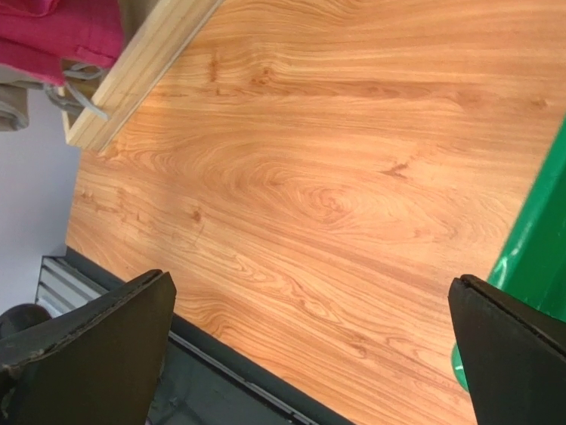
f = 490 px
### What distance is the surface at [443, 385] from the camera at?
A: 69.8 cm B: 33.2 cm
B

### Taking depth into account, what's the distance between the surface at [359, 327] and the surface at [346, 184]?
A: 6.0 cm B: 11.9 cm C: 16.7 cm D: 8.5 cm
B

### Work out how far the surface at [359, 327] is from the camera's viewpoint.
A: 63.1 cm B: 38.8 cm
B

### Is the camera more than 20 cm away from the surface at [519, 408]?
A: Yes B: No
B

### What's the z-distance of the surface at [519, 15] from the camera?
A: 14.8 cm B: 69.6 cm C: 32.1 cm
C

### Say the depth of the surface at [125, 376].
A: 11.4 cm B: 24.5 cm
A

